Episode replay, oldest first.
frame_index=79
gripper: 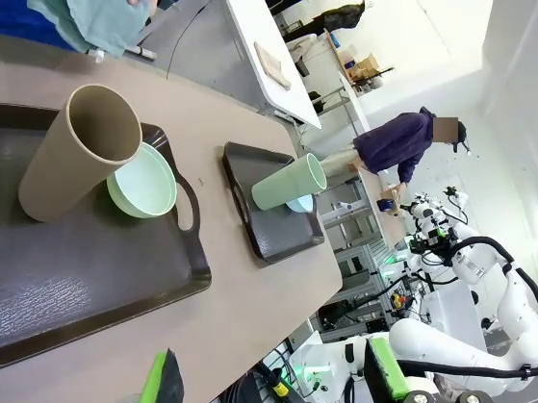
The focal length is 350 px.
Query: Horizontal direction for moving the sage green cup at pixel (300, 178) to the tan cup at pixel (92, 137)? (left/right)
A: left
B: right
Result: A
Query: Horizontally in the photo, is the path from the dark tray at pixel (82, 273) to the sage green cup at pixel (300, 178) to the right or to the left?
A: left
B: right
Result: B
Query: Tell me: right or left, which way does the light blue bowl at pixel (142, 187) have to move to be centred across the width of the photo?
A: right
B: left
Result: A
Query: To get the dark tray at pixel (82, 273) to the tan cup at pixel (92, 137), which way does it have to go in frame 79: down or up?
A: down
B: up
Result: B
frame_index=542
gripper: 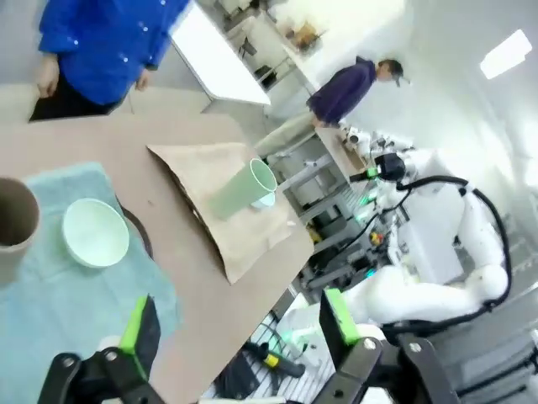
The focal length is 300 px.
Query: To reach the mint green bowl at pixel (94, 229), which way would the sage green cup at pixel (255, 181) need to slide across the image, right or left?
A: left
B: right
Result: A
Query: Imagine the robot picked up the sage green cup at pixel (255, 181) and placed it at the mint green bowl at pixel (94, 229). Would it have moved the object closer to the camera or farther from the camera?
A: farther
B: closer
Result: B
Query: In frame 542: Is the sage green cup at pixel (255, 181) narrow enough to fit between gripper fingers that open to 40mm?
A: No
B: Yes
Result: A
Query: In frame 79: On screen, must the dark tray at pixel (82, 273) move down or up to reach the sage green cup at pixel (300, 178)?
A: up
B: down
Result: A
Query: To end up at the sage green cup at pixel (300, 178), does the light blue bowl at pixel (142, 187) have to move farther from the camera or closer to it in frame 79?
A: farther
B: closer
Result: A
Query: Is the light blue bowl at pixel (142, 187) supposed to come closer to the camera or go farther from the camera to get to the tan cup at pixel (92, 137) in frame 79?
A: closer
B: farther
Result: A
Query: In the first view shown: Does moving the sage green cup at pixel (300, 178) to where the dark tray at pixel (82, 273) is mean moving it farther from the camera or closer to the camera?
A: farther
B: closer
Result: B
